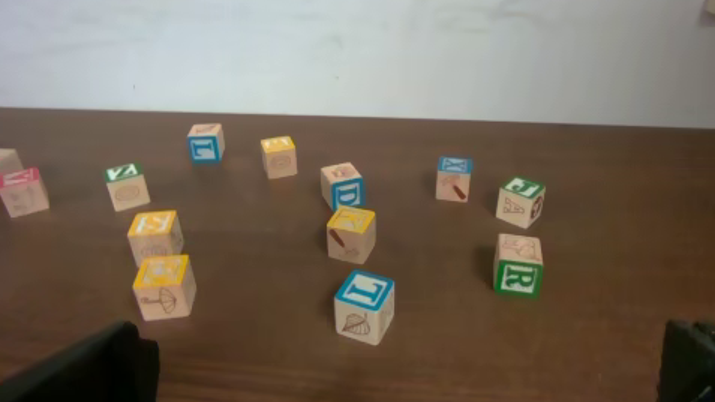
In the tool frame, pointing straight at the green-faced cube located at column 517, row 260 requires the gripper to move down.
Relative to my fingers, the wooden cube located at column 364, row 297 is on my left.
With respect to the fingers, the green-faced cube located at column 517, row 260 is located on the right.
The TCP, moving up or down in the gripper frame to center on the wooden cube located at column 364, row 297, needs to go 5 inches down.
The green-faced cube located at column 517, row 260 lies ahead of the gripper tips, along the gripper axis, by 8 inches.
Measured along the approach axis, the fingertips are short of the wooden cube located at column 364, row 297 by 7 inches.
